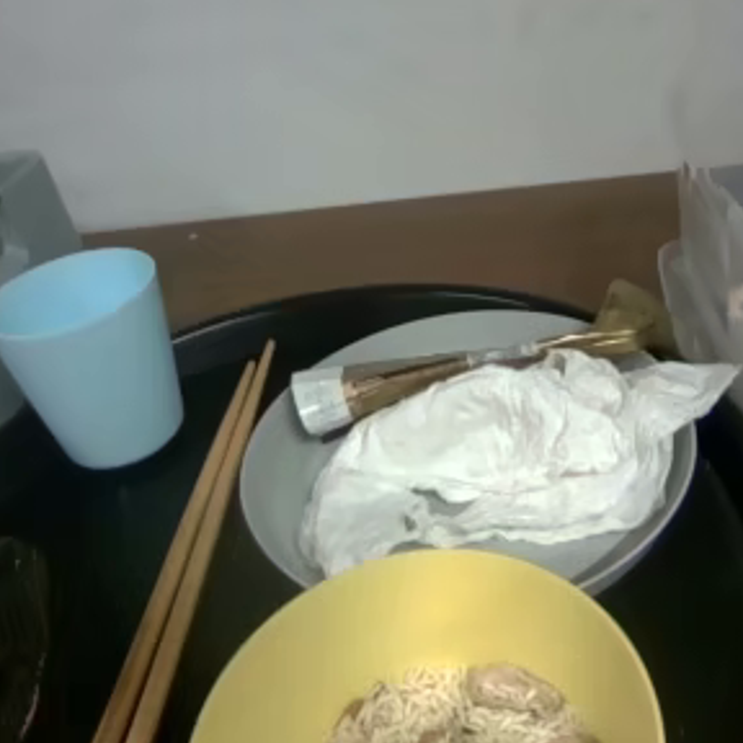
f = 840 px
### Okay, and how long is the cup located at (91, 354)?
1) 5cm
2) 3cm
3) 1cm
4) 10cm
4

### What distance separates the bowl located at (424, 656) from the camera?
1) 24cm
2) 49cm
1

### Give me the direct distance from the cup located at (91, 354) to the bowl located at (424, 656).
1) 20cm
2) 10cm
1

